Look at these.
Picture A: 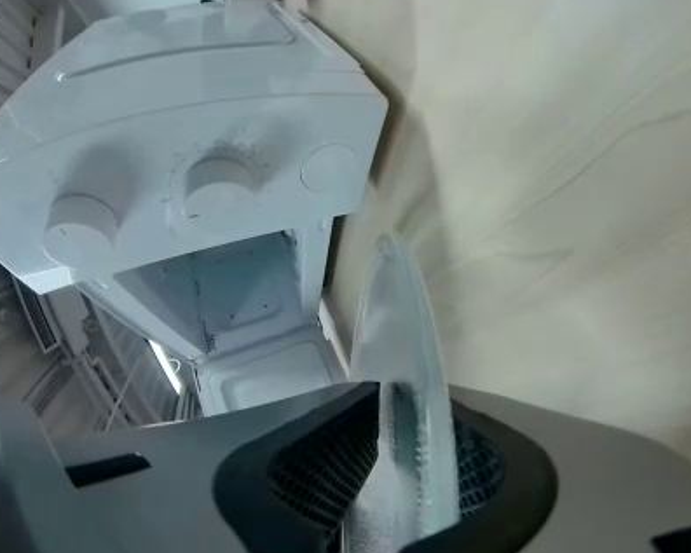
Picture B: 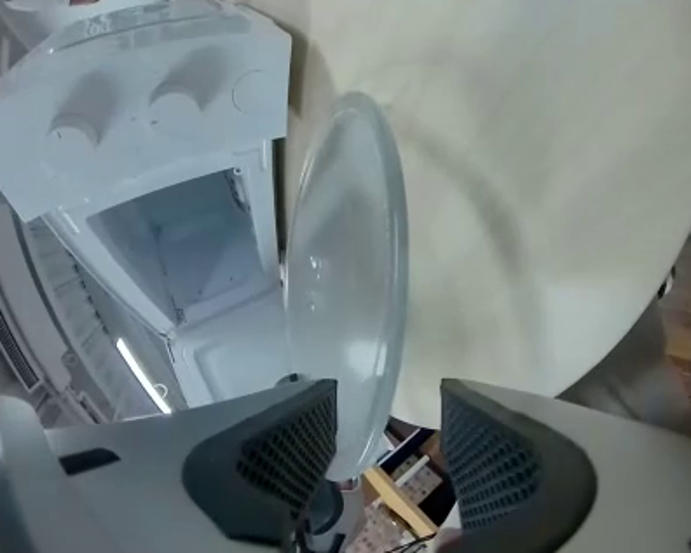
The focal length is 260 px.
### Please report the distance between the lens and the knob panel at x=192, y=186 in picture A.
11.3 cm

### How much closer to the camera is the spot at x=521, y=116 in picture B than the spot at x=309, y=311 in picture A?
37.7 cm

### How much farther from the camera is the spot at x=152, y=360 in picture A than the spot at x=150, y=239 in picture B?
297.7 cm

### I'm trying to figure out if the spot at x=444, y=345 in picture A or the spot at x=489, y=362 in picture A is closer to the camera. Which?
The spot at x=489, y=362 in picture A

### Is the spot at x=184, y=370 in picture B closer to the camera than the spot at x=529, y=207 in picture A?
No

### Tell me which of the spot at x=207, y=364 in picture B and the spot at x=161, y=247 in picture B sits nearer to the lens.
The spot at x=207, y=364 in picture B

